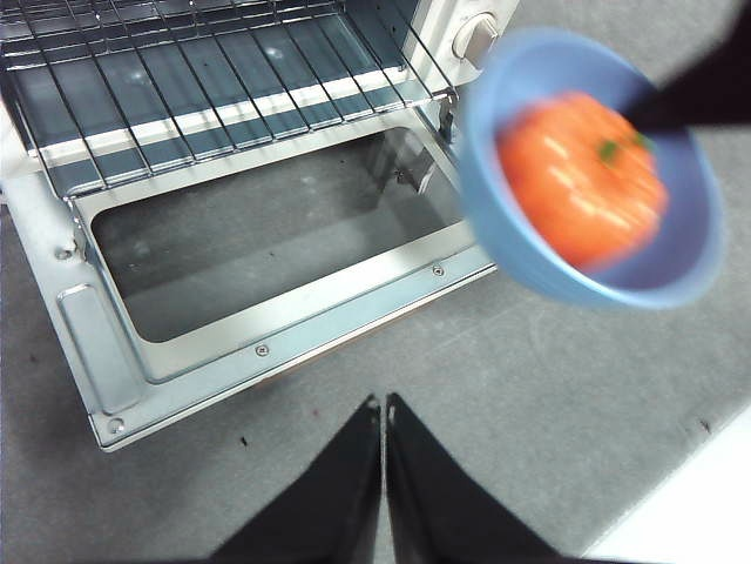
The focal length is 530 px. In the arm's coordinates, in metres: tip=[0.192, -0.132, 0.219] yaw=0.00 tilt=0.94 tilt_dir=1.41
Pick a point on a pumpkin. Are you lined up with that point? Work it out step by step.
Pumpkin: at (581, 176)
Where the gripper would land if it went straight down: (307, 533)
Offset right in the image ~ 0.097 m
Offset up in the image ~ 0.127 m
Image right, in the arm's axes = (cos(yaw), sin(yaw)) = (cos(0.00), sin(0.00)) = (1.000, 0.000)
Image up, in the arm's axes = (-sin(yaw), cos(yaw)) = (0.000, 1.000)
Move = offset right * image right + offset up * image up = 0.097 * (1.000, 0.000) + 0.127 * (0.000, 1.000) = (0.097, 0.127) m
Target = tip + move = (0.192, -0.132) + (0.097, 0.127) = (0.289, -0.005) m
Length of the move = sqrt(0.097**2 + 0.127**2) = 0.160 m
Lined up (within 0.02 m)? 0.160 >= 0.02, so no
